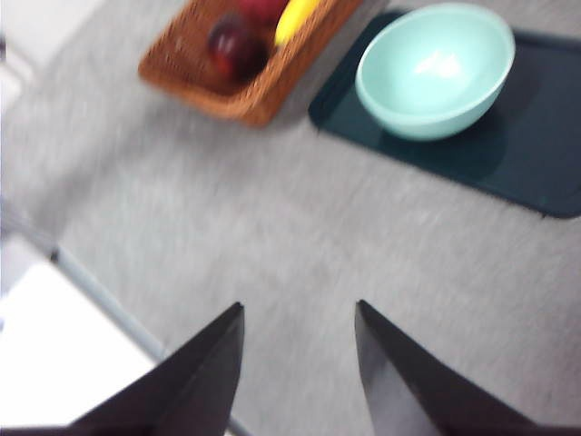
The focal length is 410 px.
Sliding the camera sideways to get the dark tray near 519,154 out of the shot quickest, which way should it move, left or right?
left
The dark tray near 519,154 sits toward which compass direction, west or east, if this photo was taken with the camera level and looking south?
west
